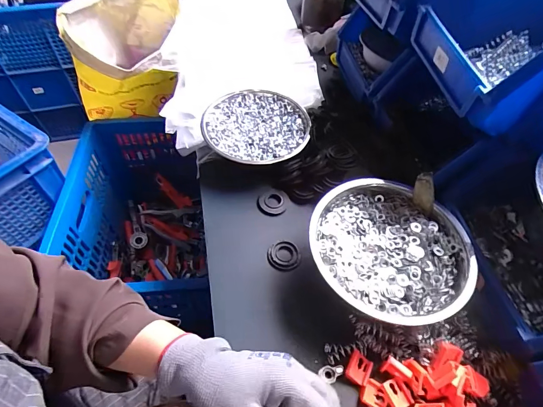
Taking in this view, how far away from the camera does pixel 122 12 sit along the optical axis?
92.7cm

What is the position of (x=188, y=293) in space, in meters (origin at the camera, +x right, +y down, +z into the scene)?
(-0.150, 0.163, 0.617)

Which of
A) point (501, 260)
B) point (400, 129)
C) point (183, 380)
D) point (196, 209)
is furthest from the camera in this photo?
point (196, 209)

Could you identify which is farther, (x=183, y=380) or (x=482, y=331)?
(x=482, y=331)

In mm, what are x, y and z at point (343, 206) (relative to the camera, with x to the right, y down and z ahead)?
(93, 3, 441)

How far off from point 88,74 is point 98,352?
63.7 cm

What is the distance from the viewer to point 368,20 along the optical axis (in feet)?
2.043

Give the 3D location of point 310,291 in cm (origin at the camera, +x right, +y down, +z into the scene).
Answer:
(5.0, 11.5, 44.4)

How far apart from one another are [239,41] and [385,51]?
0.442 m

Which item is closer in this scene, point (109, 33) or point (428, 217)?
point (428, 217)

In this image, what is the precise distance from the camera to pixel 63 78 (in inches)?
45.86

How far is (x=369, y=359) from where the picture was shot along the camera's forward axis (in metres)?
0.385

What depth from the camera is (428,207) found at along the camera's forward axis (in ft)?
1.429

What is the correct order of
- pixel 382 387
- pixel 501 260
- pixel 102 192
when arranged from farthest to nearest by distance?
pixel 102 192
pixel 501 260
pixel 382 387

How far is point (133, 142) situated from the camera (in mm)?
932

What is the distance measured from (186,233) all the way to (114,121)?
0.371m

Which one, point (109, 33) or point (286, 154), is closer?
point (286, 154)

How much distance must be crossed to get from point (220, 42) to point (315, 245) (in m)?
0.700

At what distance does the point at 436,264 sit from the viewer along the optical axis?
0.396 metres

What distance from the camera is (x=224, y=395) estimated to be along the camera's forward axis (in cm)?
26.2

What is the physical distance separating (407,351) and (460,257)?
126 mm

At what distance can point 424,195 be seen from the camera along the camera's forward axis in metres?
0.434

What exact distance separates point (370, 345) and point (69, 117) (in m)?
1.328
